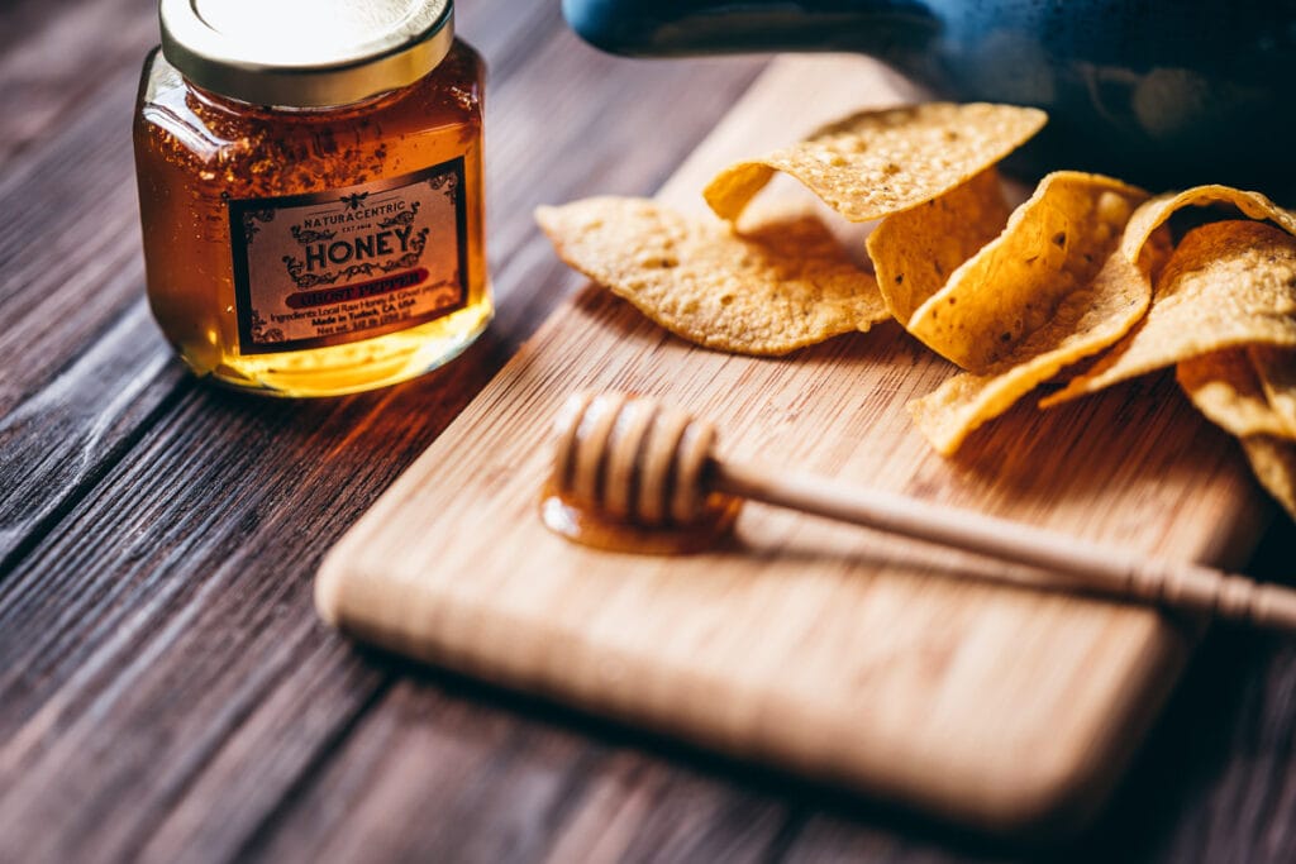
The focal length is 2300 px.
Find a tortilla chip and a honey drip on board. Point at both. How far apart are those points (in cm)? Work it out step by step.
Tortilla chip: pixel (719, 273), depth ≈ 41.1 cm
Honey drip on board: pixel (634, 534), depth ≈ 35.8 cm
Gap across the image ≈ 4.7 cm
Depth gap = 41.1 - 35.8 = 5.3 cm
Total distance = √(gap across the image² + depth gap²) = √(4.7² + 5.3²) = 7.1 cm
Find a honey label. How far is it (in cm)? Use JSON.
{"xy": [348, 259], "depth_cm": 38.3}
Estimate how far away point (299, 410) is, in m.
0.401
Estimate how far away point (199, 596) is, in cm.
36.4
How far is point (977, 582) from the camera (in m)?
0.350
